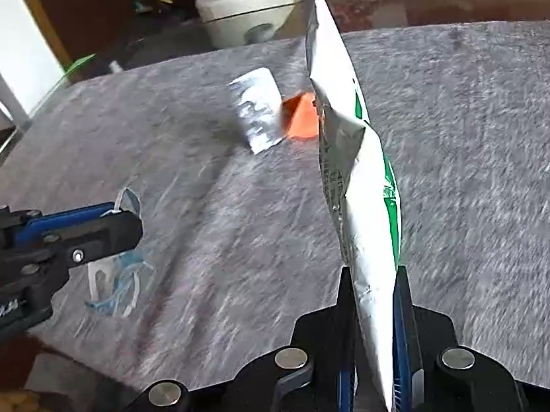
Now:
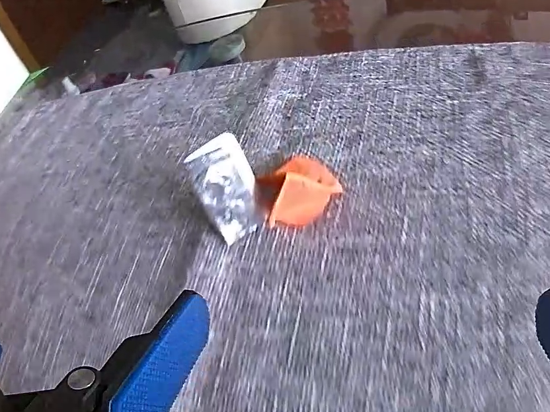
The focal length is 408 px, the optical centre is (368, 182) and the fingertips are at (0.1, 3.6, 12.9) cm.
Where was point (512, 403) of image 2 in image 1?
[463, 251]
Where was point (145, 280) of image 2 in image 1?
[186, 184]
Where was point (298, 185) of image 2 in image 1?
[312, 105]
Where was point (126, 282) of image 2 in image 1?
[169, 188]
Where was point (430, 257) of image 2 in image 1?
[406, 155]
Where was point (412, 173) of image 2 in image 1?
[398, 105]
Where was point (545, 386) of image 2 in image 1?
[490, 240]
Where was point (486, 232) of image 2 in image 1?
[450, 140]
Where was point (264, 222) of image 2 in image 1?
[285, 138]
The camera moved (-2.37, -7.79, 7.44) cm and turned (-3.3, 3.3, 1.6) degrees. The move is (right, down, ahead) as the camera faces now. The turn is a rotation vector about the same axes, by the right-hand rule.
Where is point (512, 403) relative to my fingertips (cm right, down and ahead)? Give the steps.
In image 1: (463, 251)
Lens distortion: too large to triangulate
Estimated depth: about 16.0 cm
Right of the camera: about 6.7 cm
Down from the camera: about 10.2 cm
Offset = (right, down, depth) - fingertips = (6.7, 10.2, 16.0) - (0.1, 3.6, 12.9) = (6.6, 6.6, 3.1) cm
If I closed now, would that point be between the fingertips? no
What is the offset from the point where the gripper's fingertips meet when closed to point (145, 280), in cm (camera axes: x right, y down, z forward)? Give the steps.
In image 1: (186, 184)
Lens distortion: too large to triangulate
Estimated depth: about 23.6 cm
Right of the camera: about -14.8 cm
Down from the camera: about 6.5 cm
Offset = (right, down, depth) - fingertips = (-14.8, 6.5, 23.6) - (0.1, 3.6, 12.9) = (-14.9, 2.9, 10.7) cm
If I closed now, would that point be between the fingertips? no
